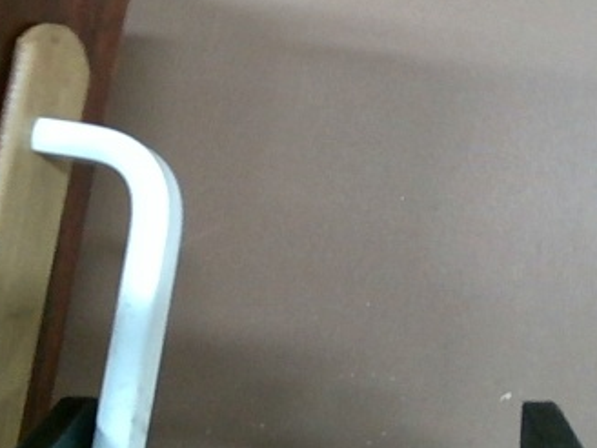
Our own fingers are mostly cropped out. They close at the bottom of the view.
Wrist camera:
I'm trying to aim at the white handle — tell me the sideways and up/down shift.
left 0.031 meters, up 0.054 meters

